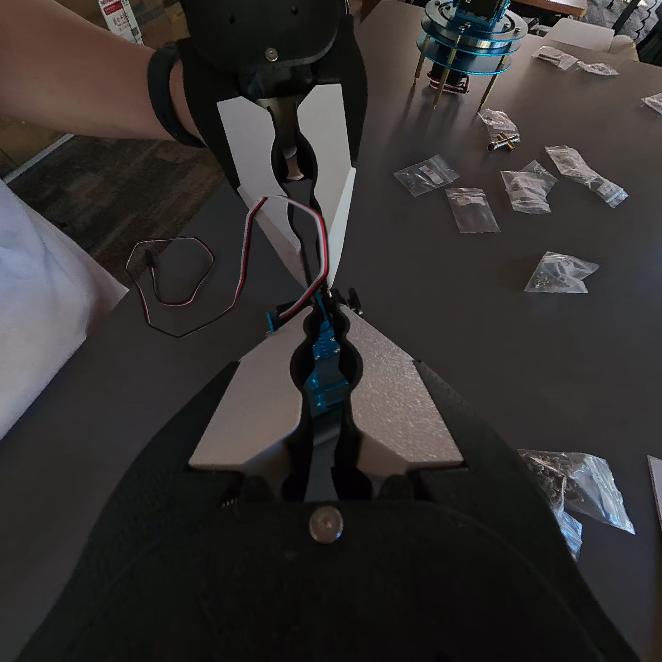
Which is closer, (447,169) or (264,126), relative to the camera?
(264,126)

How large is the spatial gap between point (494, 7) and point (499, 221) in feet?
0.77

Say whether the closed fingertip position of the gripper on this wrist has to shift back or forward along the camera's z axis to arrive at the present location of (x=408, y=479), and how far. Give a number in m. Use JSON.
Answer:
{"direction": "back", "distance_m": 0.091}

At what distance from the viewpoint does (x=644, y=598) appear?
15.3cm

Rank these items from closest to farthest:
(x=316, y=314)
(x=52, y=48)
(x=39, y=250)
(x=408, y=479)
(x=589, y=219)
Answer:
(x=408, y=479) < (x=316, y=314) < (x=39, y=250) < (x=52, y=48) < (x=589, y=219)

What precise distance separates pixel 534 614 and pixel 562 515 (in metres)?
0.18

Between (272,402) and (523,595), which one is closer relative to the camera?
(523,595)

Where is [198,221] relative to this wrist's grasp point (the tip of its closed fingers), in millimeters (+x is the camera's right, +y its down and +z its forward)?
(-117, -85, 97)

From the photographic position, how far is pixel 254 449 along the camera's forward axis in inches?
2.64

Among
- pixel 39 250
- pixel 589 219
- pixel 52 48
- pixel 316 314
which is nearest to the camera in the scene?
pixel 316 314

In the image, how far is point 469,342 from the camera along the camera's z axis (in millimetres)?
218

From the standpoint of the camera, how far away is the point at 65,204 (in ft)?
5.04

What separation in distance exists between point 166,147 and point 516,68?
212.7cm

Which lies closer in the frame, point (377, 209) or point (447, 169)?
point (377, 209)

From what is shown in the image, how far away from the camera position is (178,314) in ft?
0.68

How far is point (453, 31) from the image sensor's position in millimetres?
305

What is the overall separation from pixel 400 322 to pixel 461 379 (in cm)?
6.1

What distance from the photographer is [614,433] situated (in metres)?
0.19

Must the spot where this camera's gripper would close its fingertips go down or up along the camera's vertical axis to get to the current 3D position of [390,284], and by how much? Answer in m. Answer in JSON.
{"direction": "up", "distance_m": 0.027}

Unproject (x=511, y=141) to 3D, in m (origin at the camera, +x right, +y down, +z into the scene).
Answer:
(0.219, -0.230, 0.337)

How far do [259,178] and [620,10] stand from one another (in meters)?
6.91

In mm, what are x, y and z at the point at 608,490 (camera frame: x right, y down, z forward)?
(169, 97, 169)

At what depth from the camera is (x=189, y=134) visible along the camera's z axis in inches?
8.95

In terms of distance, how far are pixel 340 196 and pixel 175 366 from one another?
153mm

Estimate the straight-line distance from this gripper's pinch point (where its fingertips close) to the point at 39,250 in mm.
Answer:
196

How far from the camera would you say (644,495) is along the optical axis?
178 millimetres

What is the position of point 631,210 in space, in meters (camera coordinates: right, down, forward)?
(0.331, -0.132, 0.306)
